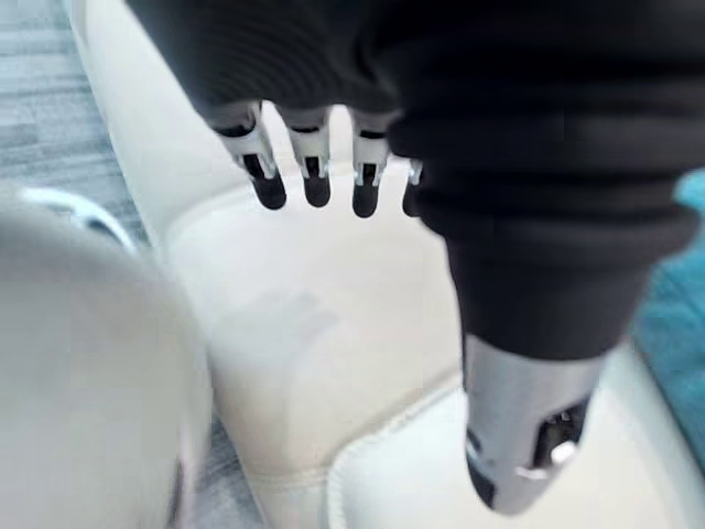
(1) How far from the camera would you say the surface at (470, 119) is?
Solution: 3.8 cm
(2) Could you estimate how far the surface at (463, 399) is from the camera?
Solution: 20.7 cm
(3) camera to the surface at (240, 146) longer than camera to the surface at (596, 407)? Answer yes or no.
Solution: no
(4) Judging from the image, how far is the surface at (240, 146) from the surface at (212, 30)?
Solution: 6.8 cm
